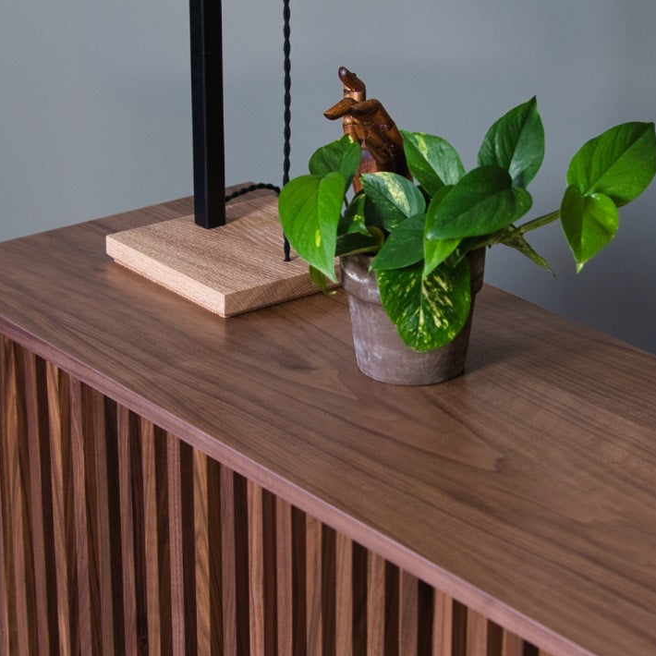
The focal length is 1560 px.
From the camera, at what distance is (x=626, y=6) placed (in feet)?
9.36

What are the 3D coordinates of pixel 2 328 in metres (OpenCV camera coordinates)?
(-0.38, 0.00, 1.83)

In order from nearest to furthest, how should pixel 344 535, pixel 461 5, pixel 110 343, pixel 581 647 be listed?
pixel 581 647, pixel 344 535, pixel 110 343, pixel 461 5

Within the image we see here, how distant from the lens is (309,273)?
1.81 m

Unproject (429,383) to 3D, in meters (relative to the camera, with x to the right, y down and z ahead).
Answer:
(0.10, 0.06, 1.61)

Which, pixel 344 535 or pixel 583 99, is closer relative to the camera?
pixel 344 535

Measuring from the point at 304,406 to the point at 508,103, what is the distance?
5.02ft

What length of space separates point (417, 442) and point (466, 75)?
5.20 feet

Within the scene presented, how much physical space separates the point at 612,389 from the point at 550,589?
389 mm

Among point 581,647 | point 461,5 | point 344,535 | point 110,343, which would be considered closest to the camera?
point 581,647

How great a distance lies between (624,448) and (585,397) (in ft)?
0.37

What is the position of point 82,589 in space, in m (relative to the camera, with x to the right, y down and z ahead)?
(-0.30, 0.31, 1.88)

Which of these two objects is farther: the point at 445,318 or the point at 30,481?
the point at 30,481

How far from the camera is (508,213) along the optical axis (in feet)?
4.71

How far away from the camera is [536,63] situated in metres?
2.93

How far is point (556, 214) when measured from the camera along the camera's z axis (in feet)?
4.95

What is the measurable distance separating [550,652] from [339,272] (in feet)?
1.66

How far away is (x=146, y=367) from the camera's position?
5.51 feet

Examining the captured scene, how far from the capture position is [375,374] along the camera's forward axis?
1.63 meters

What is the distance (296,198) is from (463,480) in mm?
319

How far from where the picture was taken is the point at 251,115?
10.1ft

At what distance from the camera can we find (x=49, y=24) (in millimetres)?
3043

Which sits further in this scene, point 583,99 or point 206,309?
point 583,99
